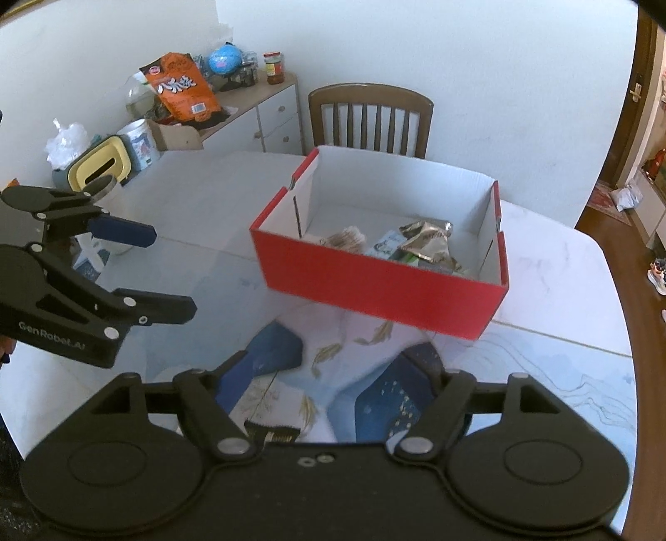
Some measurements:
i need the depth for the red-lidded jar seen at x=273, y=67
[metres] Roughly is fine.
The camera is 0.98 metres from the red-lidded jar seen at x=273, y=67.
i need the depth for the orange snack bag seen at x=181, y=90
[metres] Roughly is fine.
The camera is 0.64 metres from the orange snack bag seen at x=181, y=90.
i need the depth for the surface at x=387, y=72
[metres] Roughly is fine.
The camera is 0.93 metres from the surface at x=387, y=72.
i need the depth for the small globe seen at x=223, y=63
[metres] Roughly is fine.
The camera is 0.95 metres from the small globe seen at x=223, y=63.
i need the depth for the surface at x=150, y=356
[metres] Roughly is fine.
The camera is 0.36 metres from the surface at x=150, y=356.
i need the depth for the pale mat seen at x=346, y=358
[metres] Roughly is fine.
The camera is 0.35 metres from the pale mat seen at x=346, y=358.
